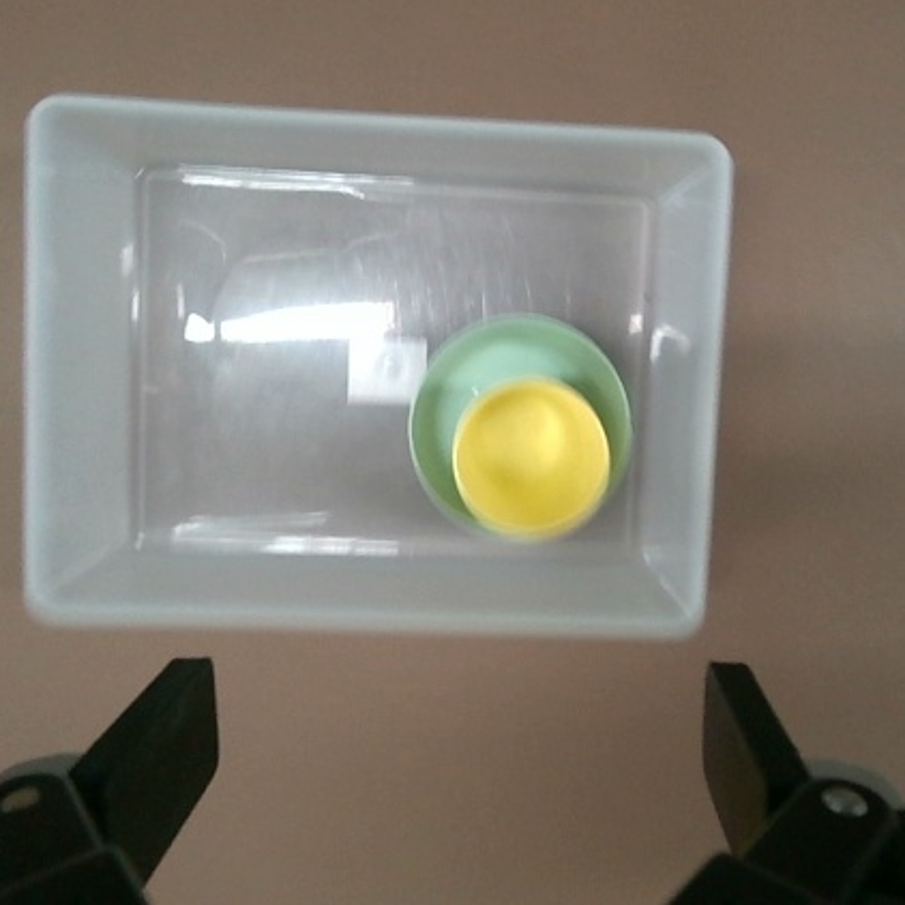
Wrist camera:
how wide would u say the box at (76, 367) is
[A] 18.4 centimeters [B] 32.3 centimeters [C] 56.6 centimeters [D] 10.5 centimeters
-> B
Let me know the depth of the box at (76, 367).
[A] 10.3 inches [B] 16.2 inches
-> B
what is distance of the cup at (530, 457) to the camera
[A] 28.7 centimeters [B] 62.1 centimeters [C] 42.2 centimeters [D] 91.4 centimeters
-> C
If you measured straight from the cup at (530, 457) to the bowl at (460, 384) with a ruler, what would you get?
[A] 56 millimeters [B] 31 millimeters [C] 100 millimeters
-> A
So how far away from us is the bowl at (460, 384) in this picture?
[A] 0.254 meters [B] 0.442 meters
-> B
